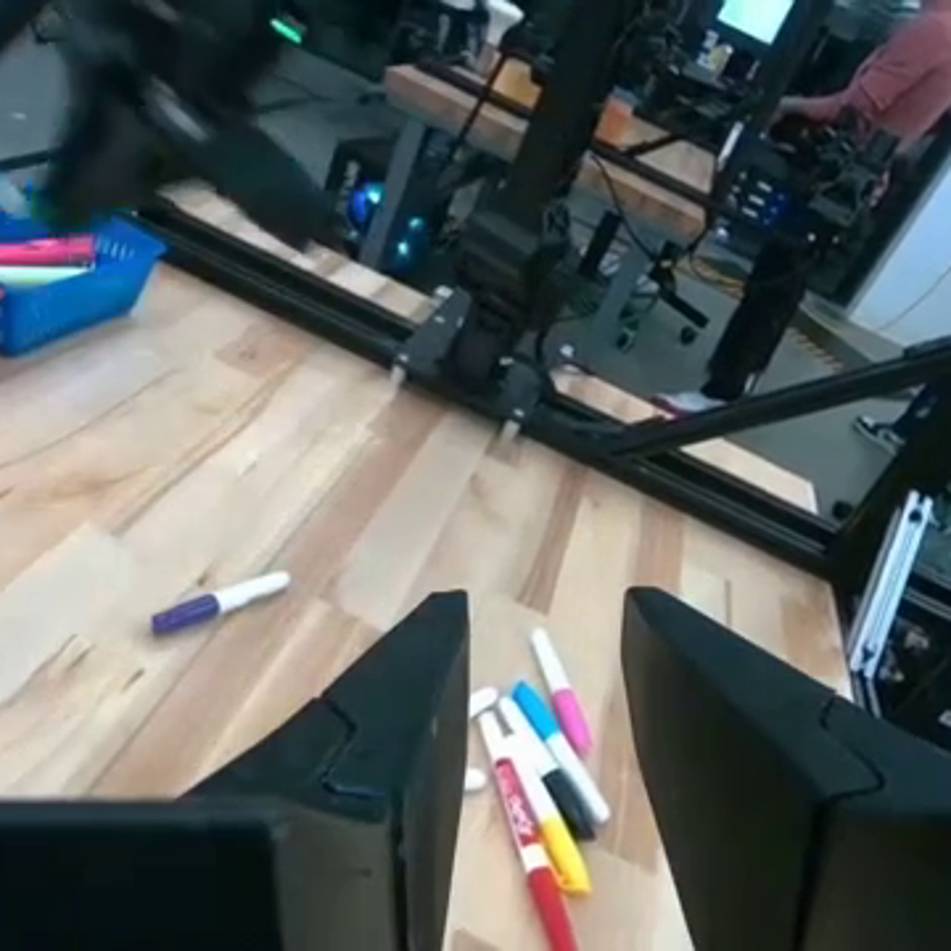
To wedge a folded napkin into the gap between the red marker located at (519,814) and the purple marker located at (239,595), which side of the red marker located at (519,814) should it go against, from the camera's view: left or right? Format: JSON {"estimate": "left"}
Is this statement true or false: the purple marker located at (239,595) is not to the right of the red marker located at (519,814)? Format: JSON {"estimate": "true"}
